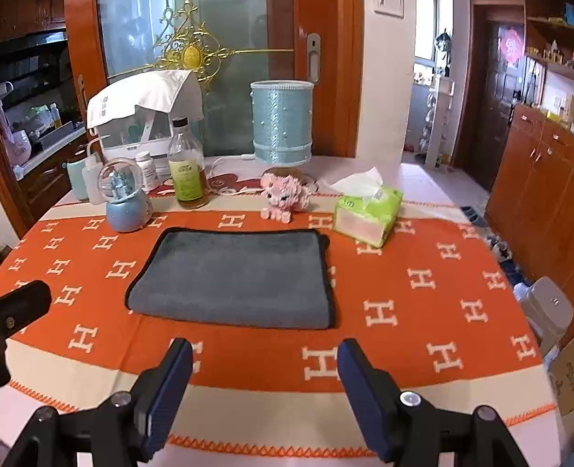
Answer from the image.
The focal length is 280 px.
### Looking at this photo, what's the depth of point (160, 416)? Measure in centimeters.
7.2 centimeters, roughly.

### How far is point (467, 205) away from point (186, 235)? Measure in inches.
approx 99.3 inches

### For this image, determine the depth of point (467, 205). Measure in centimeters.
It's 219.4 centimeters away.

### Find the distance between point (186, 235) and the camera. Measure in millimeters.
About 491 millimeters from the camera.

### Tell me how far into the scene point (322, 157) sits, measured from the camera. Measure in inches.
Roughly 33.3 inches from the viewpoint.

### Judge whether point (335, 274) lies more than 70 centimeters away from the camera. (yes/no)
No.

